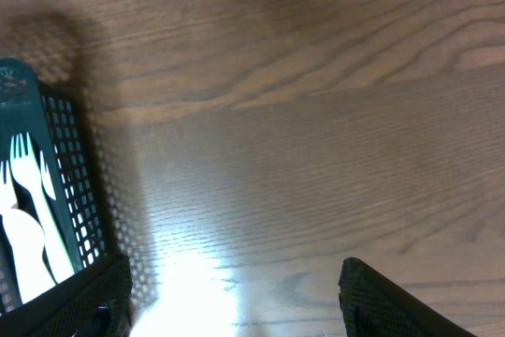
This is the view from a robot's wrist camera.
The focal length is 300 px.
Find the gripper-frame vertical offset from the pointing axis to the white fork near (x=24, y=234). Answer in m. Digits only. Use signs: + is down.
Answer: 0.113
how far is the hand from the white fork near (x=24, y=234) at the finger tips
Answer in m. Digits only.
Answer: 0.290
